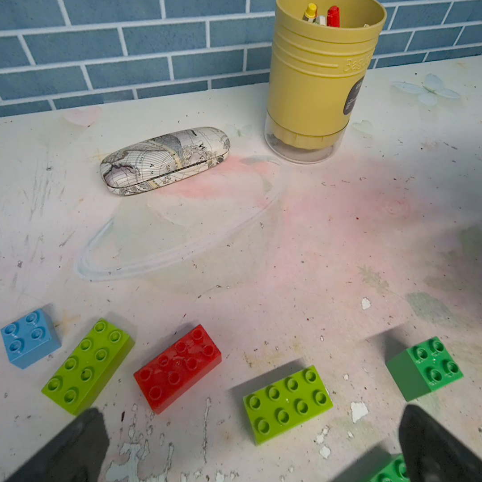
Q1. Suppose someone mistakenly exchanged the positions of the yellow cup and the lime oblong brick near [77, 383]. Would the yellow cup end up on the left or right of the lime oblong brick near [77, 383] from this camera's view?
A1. left

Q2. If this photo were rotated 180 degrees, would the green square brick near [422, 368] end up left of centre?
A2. yes

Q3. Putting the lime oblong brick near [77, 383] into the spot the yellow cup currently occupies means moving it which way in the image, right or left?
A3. right

